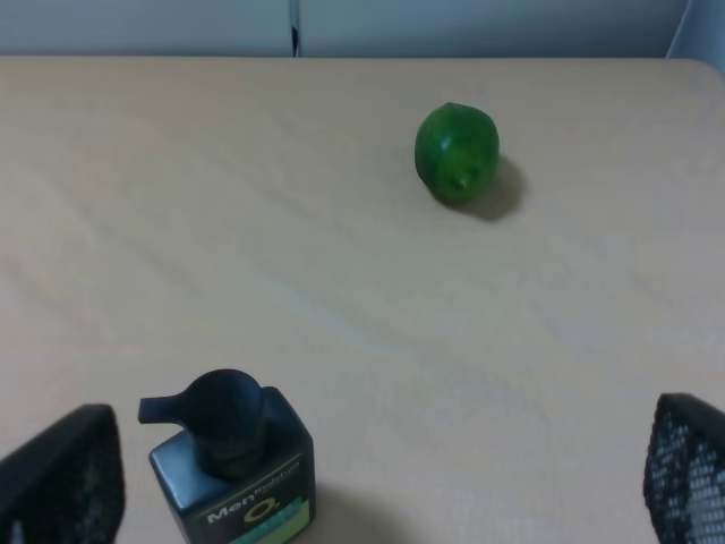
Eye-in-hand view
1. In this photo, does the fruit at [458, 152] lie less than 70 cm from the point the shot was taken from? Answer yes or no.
yes
